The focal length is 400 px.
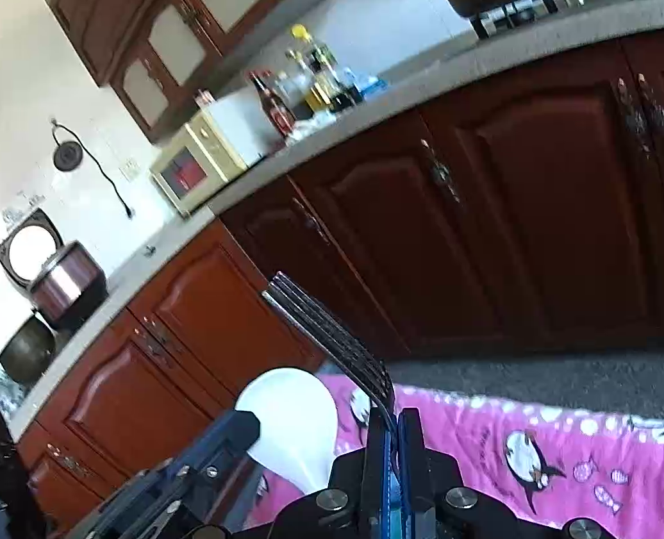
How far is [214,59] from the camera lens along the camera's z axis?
120.7 centimetres

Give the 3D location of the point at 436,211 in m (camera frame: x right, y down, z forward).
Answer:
(0.227, -0.130, 0.844)

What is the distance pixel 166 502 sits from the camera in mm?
137

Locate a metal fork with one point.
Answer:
(332,339)

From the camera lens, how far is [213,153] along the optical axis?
136.9 centimetres

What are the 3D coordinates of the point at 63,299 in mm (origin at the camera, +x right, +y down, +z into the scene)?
(-800, 58, 975)

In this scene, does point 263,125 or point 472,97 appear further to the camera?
point 263,125

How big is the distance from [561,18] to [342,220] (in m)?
0.697

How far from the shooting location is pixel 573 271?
0.740 m

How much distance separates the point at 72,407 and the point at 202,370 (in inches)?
17.08

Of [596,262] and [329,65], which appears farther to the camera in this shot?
[329,65]

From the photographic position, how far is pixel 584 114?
535mm

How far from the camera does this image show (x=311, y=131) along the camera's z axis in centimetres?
92.9

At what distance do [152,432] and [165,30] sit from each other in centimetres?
139.0

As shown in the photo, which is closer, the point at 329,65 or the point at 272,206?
the point at 329,65

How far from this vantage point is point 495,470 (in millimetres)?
262

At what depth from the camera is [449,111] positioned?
2.227 feet

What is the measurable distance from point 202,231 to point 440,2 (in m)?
1.038
